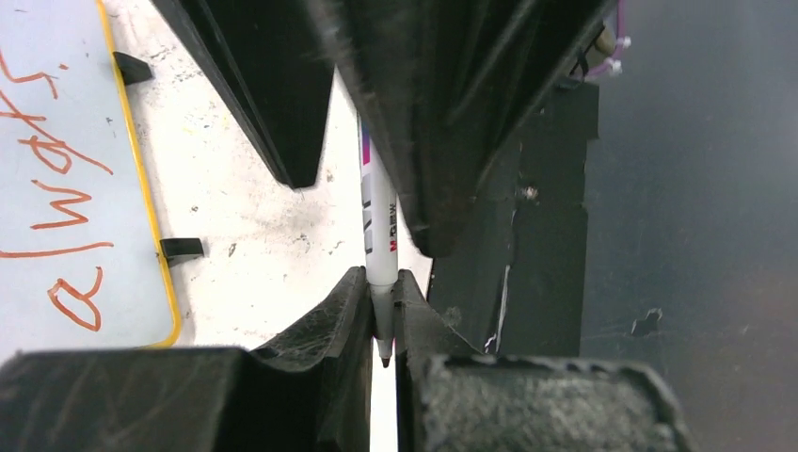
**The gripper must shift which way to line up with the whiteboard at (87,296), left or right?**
Left.

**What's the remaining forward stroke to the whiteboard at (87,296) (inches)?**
Approximately 1.2 inches.

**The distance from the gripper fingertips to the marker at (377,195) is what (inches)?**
Approximately 1.8 inches.

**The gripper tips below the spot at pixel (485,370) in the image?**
No.

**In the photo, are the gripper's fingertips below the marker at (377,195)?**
Yes.

